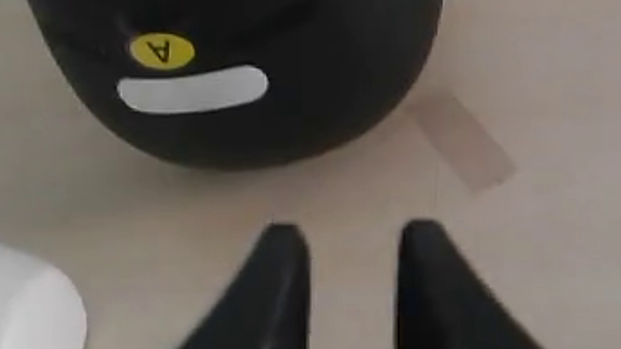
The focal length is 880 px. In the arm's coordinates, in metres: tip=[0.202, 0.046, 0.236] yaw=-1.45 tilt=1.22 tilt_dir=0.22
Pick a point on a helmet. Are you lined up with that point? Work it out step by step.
Helmet: pixel (243, 40)
Spot straight below the gripper: below the image
Offset right in the image ≈ -0.075 m
Offset up in the image ≈ 0.206 m
Image right, in the arm's axes = (cos(yaw), sin(yaw)) = (cos(-1.45), sin(-1.45)) = (0.121, -0.993)
Image up, in the arm's axes = (-sin(yaw), cos(yaw)) = (0.993, 0.121)
Move = offset right * image right + offset up * image up = -0.075 * (0.121, -0.993) + 0.206 * (0.993, 0.121) = (0.195, 0.099) m
Goal = tip + move = (0.202, 0.046) + (0.195, 0.099) = (0.397, 0.145) m
Length of the move = sqrt(0.195^2 + 0.099^2) = 0.219 m
Lined up (within 0.02 m)? 0.219 >= 0.02, so no
